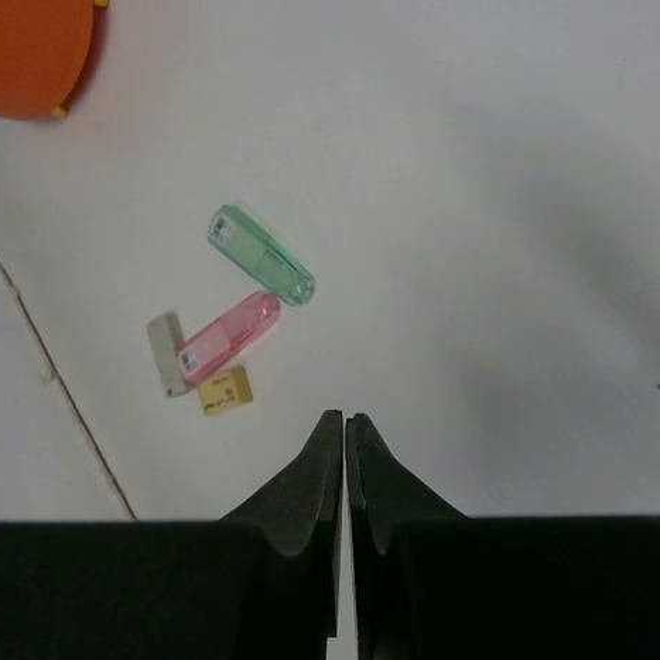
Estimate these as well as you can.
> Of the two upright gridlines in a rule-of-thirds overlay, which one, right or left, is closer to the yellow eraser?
left
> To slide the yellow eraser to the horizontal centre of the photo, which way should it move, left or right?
right
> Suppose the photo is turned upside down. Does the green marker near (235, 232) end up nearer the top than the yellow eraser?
no
